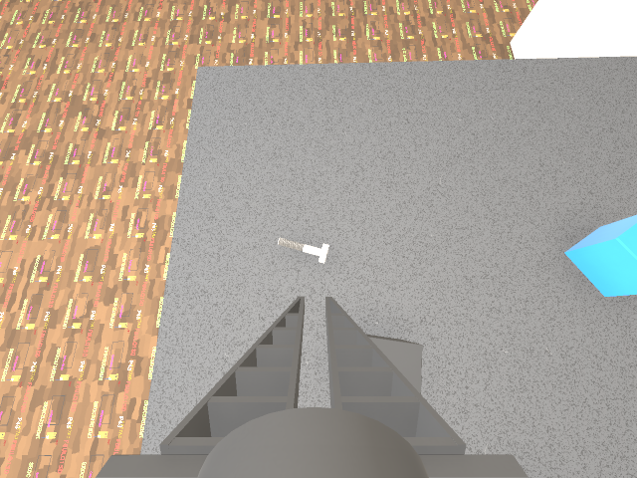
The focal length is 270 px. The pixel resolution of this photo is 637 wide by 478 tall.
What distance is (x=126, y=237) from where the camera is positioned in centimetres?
113.9

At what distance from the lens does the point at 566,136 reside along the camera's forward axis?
313 millimetres

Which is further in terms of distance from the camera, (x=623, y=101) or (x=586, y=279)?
(x=623, y=101)

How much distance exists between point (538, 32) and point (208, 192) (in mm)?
1715

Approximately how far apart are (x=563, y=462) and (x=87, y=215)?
156.7cm

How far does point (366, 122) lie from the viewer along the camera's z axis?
1.059 feet

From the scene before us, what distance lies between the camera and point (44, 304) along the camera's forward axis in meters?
1.065

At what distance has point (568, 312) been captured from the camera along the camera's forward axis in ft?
0.845

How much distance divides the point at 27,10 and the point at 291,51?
1565 millimetres

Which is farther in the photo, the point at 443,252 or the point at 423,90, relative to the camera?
the point at 423,90

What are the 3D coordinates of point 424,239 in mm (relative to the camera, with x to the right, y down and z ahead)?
(111, 1, 280)

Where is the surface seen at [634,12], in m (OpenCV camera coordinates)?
(1.132, -0.811, 0.961)

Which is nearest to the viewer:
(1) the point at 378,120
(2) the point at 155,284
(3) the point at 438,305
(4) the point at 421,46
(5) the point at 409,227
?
(3) the point at 438,305

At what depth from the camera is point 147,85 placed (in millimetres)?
1373

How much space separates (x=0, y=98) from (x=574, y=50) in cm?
267.6

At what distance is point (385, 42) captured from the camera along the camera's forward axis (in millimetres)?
1432

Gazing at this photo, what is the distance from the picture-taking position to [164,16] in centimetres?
151.2
